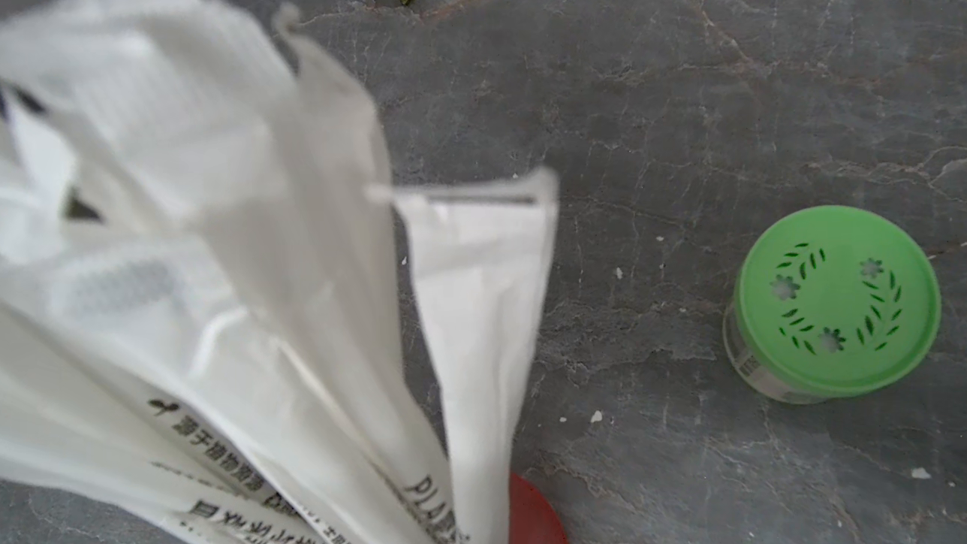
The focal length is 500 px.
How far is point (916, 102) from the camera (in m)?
0.248
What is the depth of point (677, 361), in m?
0.239
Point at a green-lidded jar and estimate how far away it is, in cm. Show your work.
Pixel: (831, 318)
Edge pixels: (814, 207), (844, 397)
Span in the image = sqrt((844 - 814)^2 + (397 - 207)^2) = 192 px
Real span: about 6.7 cm
Distance = focal length * real span / span in the image = 500 * 6.7 / 192 = 17.4 cm
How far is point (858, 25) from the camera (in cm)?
26.2
